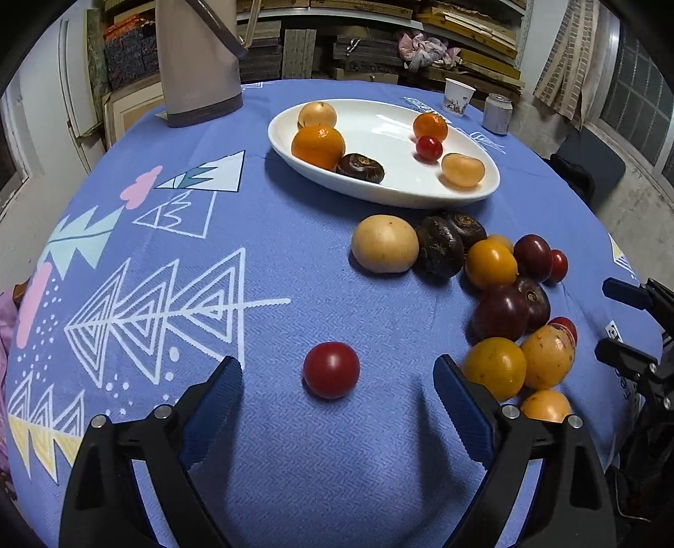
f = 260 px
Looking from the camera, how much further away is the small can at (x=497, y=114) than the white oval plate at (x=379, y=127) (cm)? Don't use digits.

eight centimetres

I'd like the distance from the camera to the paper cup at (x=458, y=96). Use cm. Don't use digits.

forty-two centimetres

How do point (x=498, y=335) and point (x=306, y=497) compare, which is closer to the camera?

point (x=306, y=497)

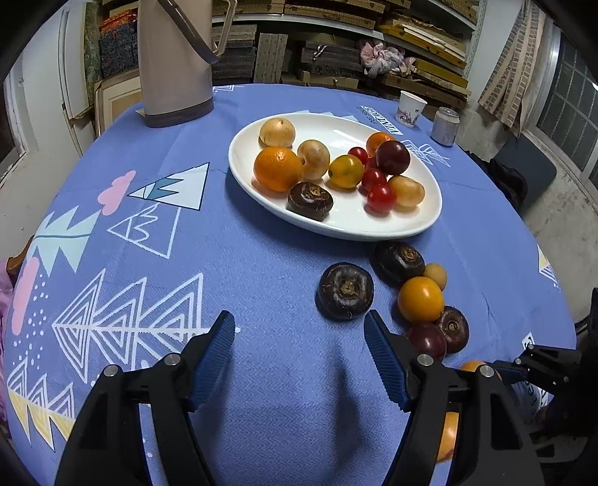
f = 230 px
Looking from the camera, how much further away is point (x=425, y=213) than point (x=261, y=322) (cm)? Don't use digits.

seven centimetres

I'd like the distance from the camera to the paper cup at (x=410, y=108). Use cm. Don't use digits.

forty-three centimetres

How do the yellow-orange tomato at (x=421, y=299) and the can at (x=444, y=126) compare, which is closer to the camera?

the yellow-orange tomato

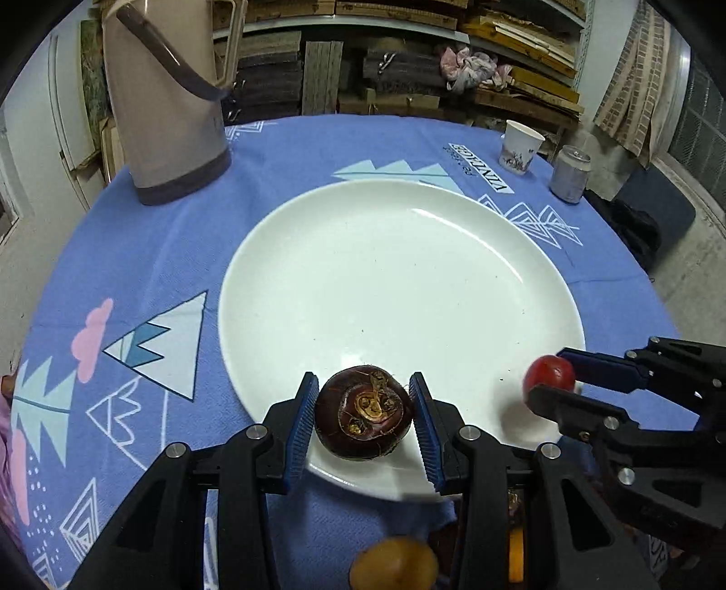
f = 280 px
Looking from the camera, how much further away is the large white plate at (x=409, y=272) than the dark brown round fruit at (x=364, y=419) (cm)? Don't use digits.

twelve centimetres

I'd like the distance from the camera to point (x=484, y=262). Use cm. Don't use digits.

twenty-three centimetres

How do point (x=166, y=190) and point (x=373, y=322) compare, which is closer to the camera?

point (x=373, y=322)

